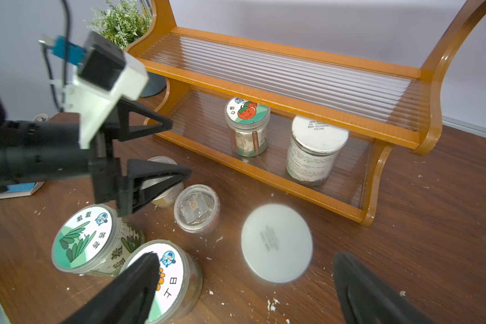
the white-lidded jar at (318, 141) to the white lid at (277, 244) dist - 151 mm
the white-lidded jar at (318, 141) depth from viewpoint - 283 mm
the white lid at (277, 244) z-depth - 226 mm
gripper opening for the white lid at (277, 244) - 84 mm
